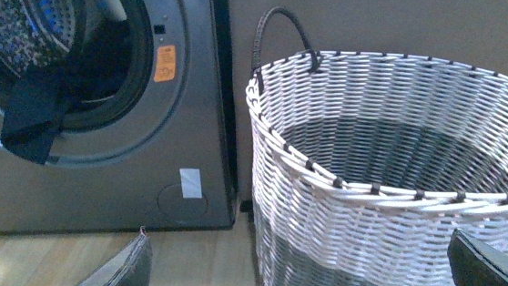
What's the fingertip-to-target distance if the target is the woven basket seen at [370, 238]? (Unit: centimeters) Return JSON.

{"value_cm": 24.2}

